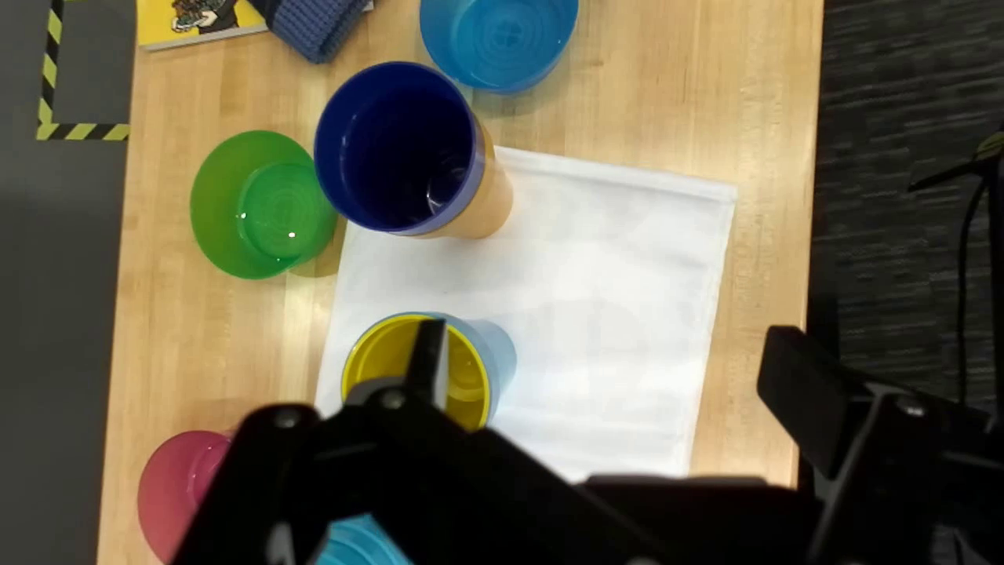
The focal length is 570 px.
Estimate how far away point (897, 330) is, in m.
1.294
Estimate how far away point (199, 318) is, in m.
0.528
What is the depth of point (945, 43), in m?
1.296
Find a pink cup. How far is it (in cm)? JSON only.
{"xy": [174, 490], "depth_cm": 50.2}
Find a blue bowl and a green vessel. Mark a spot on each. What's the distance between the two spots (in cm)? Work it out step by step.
Blue bowl: at (502, 44), depth ≈ 47.5 cm
Green vessel: at (263, 205), depth ≈ 51.4 cm
Gap in the image plane ≈ 24.9 cm
Depth gap = 51.4 − 47.5 = 3.9 cm
Total distance = √(gap in the image plane² + depth gap²) = √(24.9² + 3.9²) = 25.2 cm
